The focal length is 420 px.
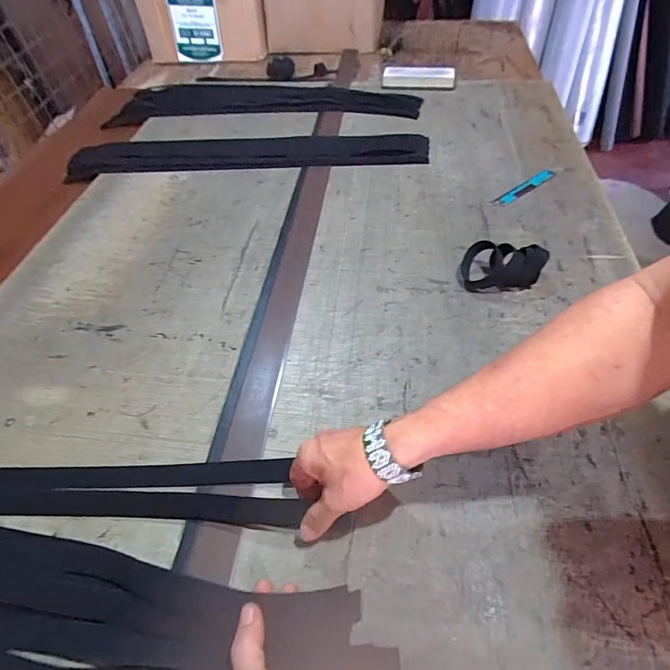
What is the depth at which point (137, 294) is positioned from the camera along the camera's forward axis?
664 mm

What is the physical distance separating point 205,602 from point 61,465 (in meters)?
0.270

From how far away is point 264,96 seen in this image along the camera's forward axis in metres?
1.079

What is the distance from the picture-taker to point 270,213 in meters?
0.788

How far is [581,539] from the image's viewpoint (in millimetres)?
409

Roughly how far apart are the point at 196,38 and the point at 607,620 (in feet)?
5.304

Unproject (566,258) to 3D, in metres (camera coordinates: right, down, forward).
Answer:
(0.363, -0.119, 0.664)

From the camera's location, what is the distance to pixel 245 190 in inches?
33.07

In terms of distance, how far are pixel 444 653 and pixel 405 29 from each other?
165.6 centimetres

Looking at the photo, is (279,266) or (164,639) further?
(279,266)

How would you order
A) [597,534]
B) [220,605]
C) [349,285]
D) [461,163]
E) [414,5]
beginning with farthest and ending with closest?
[414,5] > [461,163] > [349,285] > [597,534] > [220,605]

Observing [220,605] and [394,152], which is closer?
[220,605]

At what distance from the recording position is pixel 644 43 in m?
2.094

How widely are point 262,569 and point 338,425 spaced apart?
17.0cm

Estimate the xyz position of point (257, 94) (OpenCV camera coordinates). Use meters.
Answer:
(-0.200, -0.619, 1.090)

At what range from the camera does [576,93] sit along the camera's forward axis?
2109mm

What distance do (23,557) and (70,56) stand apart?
1509 millimetres

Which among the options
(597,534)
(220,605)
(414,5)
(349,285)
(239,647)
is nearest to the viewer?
(239,647)

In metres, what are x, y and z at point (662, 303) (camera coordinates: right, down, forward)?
(0.229, -0.022, 0.296)

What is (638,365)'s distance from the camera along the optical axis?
12.10 inches

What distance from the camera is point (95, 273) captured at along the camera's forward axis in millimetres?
701

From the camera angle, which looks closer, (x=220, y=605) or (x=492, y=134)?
(x=220, y=605)

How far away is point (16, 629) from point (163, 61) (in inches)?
60.56
